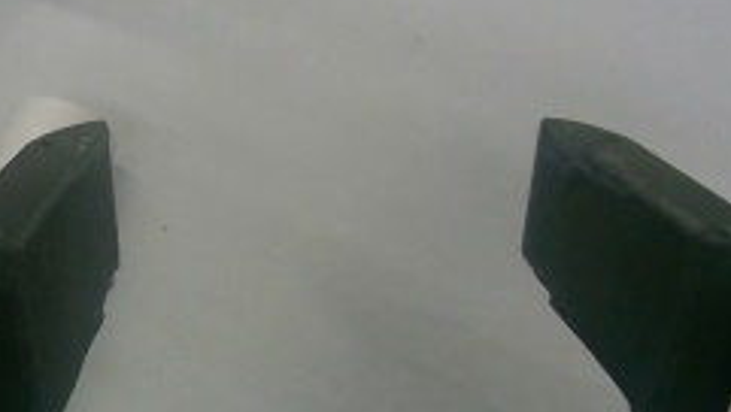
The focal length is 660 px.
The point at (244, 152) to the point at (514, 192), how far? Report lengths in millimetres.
65 mm
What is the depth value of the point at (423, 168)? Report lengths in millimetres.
161 mm
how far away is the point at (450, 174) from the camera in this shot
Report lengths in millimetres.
161 mm
